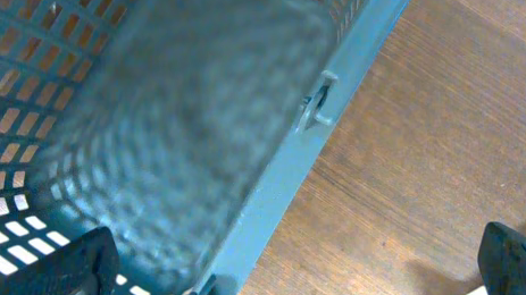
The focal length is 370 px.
Q1. hmm, the basket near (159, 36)... left of my hand or right?
A1. Left, I think.

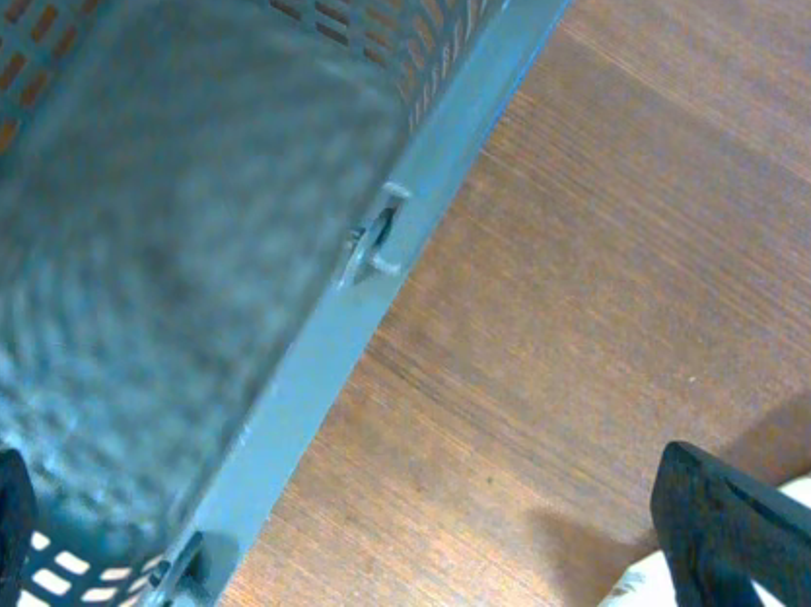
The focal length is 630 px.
Q2. hmm, the basket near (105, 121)... left of my hand or right?
A2. Left, I think.

